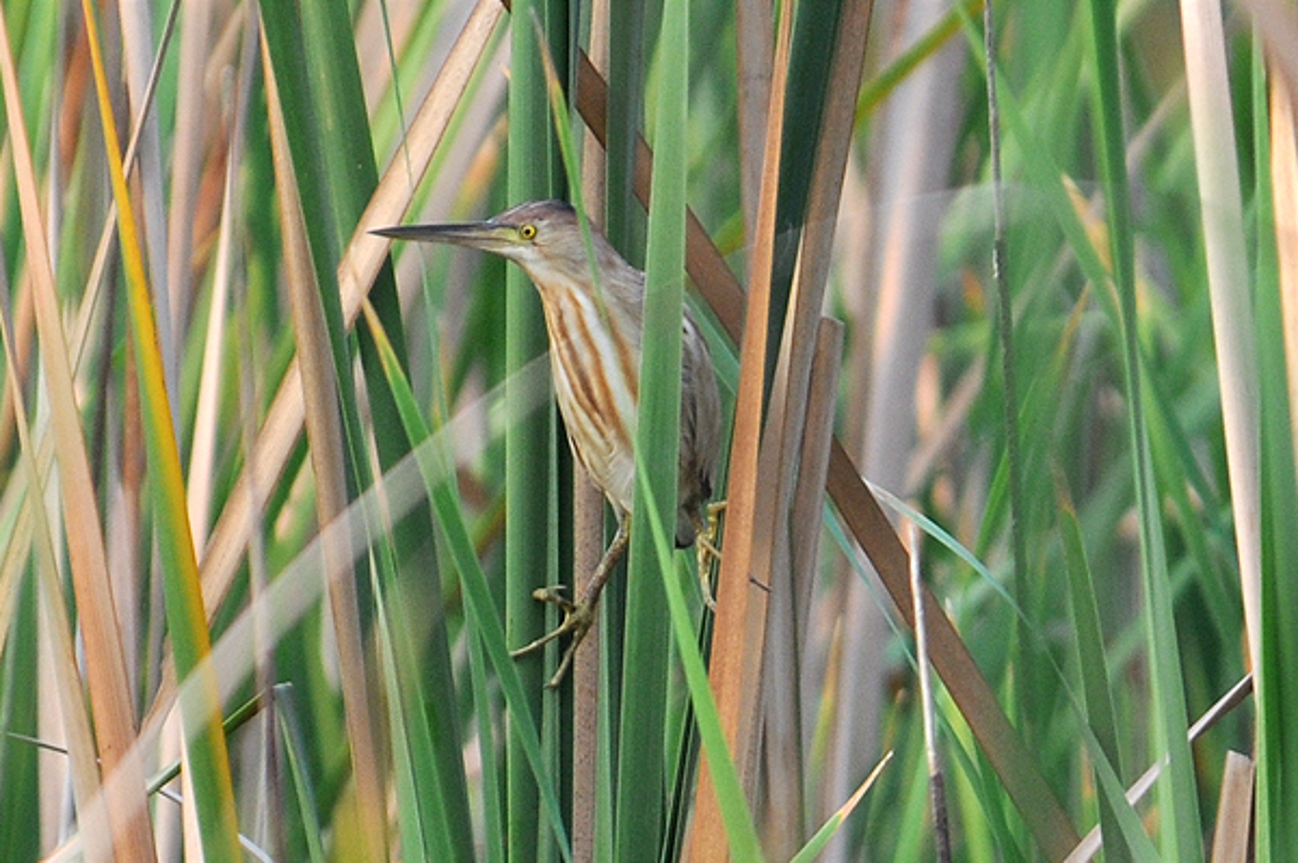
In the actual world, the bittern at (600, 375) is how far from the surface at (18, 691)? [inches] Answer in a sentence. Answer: The distance is about 11.5 inches.
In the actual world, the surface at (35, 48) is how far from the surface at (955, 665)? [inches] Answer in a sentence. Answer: The distance is about 19.3 inches.
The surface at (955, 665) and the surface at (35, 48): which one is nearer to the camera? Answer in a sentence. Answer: The surface at (955, 665) is nearer.
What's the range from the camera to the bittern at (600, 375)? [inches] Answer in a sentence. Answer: The bittern at (600, 375) sits about 41.2 inches away.
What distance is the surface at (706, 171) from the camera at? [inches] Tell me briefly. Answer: Close to 44.8 inches.
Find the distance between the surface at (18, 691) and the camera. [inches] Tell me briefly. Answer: About 40.6 inches from the camera.
